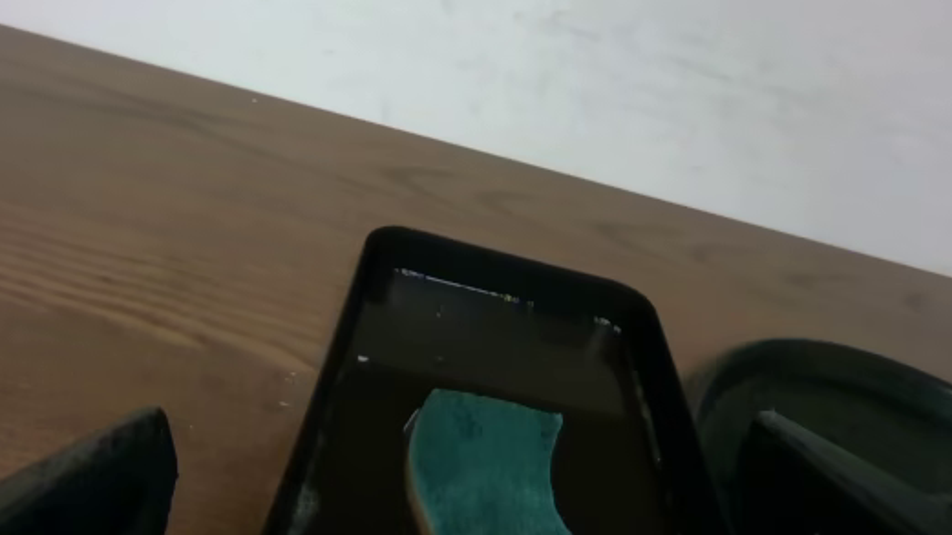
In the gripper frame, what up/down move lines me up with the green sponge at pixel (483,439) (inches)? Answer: The TCP, moving up or down in the gripper frame to center on the green sponge at pixel (483,439), needs to go 5 inches down.
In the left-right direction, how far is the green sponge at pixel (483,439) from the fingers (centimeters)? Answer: The sideways correction needed to align the end effector with the green sponge at pixel (483,439) is 1 centimeter to the right.
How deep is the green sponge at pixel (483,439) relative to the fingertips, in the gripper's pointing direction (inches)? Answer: Moving straight along its axis, the tool tip reaches the level of the green sponge at pixel (483,439) after 5 inches.
